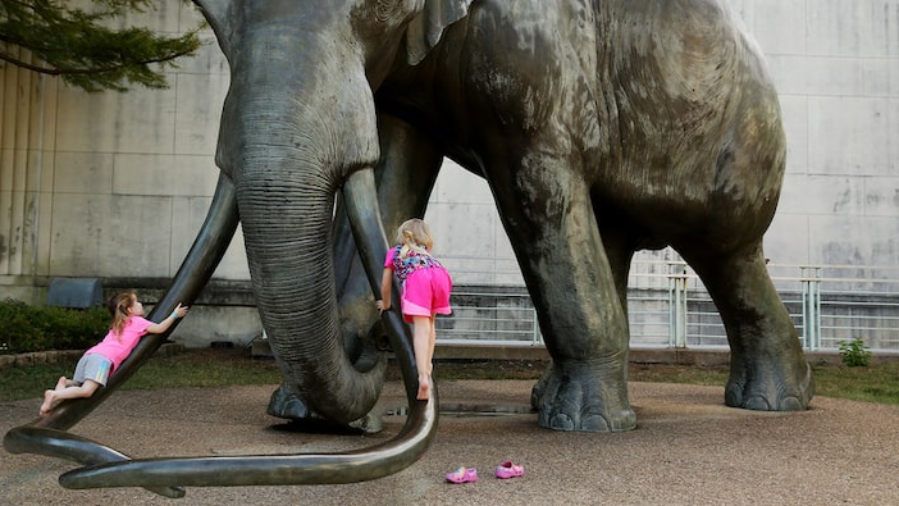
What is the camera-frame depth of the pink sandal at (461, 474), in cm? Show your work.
Edge pixels: (445, 475), (477, 475)
Real size parallel to the image plane ≈ 12.4 cm
Size in pixels = 477 - 445 = 32 px
Focal length ≈ 1070 px
Distance = focal length × real size / size in pixels = 1070 × 12.4 / 32 = 414.6 cm
